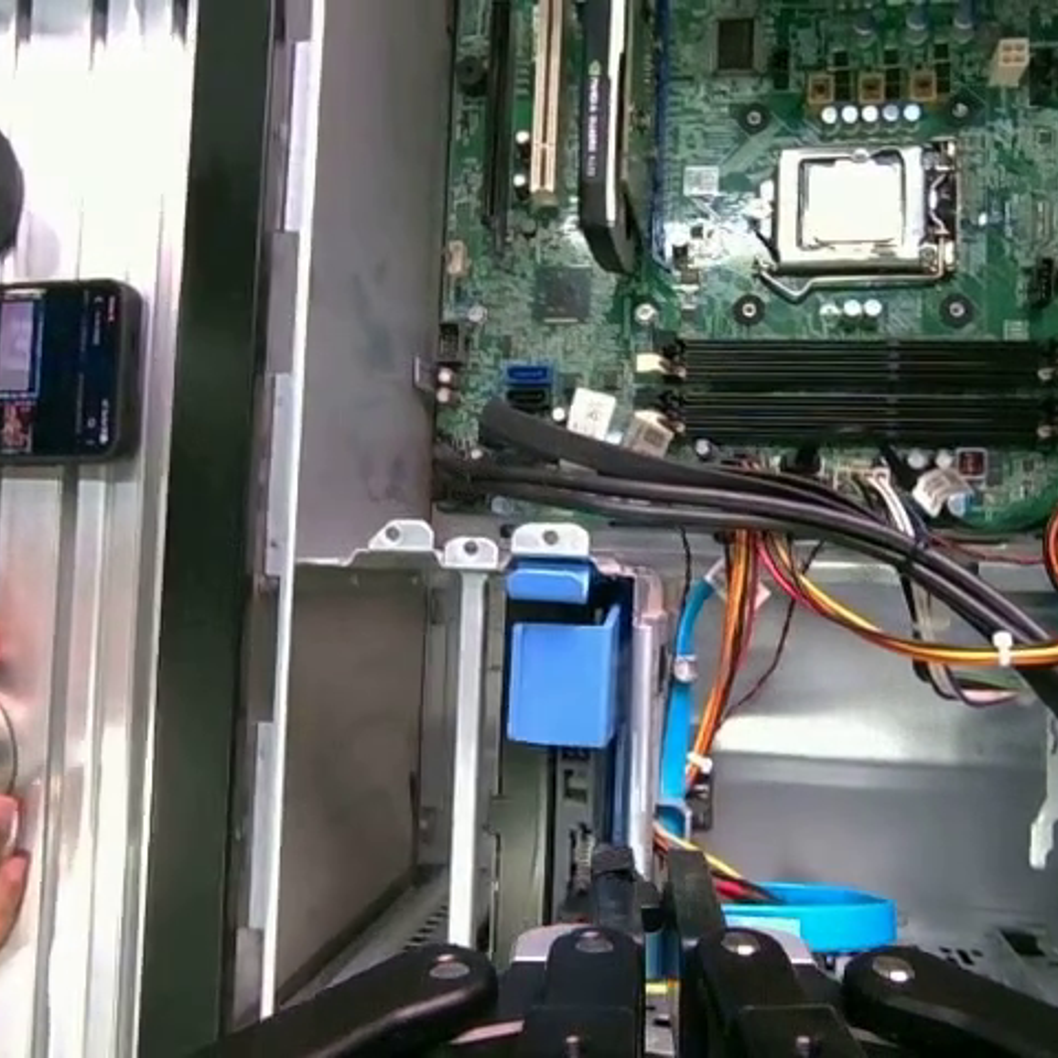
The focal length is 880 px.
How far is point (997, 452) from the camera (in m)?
0.314
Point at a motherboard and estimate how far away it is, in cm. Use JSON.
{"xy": [785, 232], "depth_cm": 32.5}
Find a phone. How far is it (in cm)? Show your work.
Location: (20, 373)
Opposite edges: (17, 285), (17, 461)
Size in the image = 461 - 285 = 176 px
Actual size ≈ 7.8 cm
Distance from the camera = focal length × actual size / size in the image = 880 × 7.8 / 176 = 39.0 cm
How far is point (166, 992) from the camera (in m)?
0.182
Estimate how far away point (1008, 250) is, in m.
0.317
